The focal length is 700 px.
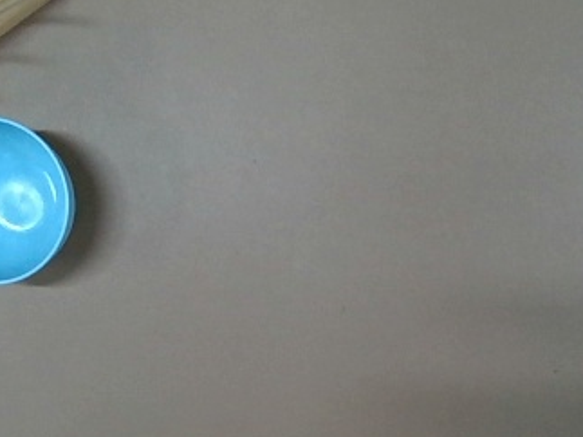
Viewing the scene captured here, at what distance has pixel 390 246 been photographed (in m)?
0.597

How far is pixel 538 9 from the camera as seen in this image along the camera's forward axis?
58.8 centimetres

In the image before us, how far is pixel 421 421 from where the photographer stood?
0.593m

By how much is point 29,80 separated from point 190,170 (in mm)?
160

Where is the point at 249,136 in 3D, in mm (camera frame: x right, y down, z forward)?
(-35, -68, 609)

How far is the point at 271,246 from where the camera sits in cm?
60.7

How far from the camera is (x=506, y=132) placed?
58.9 cm

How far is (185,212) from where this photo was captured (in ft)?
2.014

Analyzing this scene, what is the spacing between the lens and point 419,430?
1.946 feet

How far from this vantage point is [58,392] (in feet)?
2.046

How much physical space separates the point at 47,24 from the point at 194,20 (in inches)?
5.00

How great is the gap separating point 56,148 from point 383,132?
0.283 metres

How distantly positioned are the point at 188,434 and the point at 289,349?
12.0 cm

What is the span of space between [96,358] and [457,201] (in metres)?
0.345

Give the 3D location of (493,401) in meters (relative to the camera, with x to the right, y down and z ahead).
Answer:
(0.175, 0.159, 0.587)

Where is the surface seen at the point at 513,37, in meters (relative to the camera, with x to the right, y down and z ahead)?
(0.184, -0.149, 0.589)

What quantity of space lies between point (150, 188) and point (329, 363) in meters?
0.217

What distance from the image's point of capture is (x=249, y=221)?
0.608 meters
